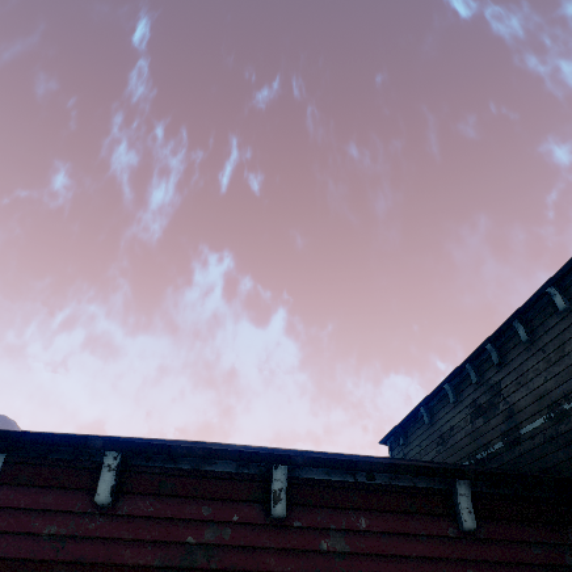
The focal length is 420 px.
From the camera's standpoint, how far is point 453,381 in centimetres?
1135

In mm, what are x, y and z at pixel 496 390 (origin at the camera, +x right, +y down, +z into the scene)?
(4750, 2418, 9639)

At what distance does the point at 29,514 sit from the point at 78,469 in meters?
0.56

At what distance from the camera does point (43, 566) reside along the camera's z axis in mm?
3600

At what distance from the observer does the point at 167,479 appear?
429cm

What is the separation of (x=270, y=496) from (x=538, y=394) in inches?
258

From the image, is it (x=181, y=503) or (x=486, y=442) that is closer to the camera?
(x=181, y=503)

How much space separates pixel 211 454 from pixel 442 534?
265 centimetres

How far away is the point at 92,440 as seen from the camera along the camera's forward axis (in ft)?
13.6

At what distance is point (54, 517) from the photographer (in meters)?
3.86

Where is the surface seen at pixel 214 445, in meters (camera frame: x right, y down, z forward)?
(-0.92, 2.04, 5.17)

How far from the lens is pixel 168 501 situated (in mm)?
4154

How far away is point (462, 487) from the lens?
4722mm

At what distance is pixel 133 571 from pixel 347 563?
6.89 feet

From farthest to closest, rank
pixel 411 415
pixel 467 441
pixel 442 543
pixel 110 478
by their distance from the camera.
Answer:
pixel 411 415 → pixel 467 441 → pixel 442 543 → pixel 110 478

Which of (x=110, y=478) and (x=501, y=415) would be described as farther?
(x=501, y=415)

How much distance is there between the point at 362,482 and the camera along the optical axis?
4.66 m

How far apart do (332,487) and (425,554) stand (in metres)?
1.14

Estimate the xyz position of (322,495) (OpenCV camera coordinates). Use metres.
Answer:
(0.39, 2.32, 4.50)

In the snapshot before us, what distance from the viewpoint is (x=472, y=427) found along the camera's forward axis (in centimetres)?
1026

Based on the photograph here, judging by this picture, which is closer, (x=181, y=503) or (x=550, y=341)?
(x=181, y=503)

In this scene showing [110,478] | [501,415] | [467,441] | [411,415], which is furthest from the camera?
[411,415]

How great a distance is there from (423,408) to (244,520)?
9.45 meters
